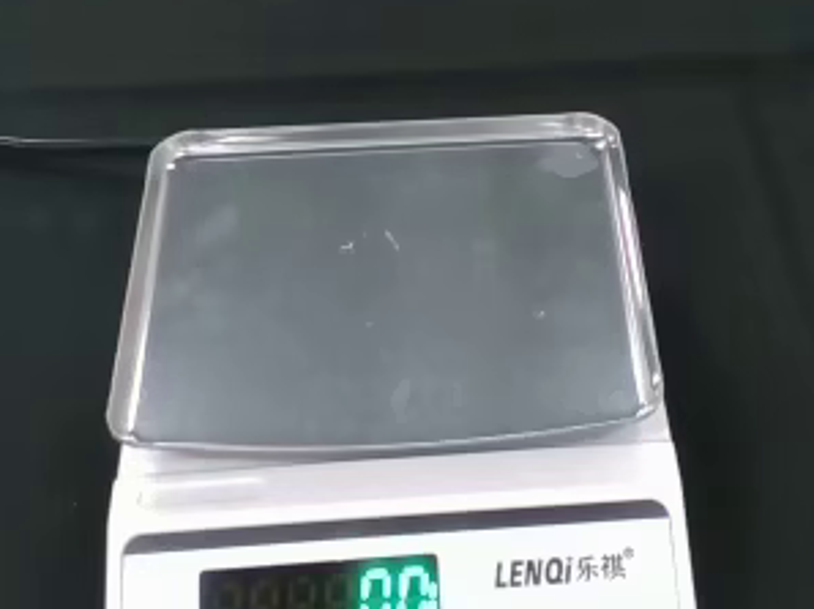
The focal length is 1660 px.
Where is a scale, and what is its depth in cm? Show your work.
Pixel: (397, 512)
Edges: (122, 459), (665, 420)
Size in pixels = √((665 − 122)² + (459 − 420)²) = 544 px
Actual size ≈ 18.3 cm
Distance = focal length × actual size / size in pixels = 1660 × 18.3 / 544 = 55.8 cm
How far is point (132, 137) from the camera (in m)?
0.77
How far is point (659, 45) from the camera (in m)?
0.82
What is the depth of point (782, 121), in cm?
77.2
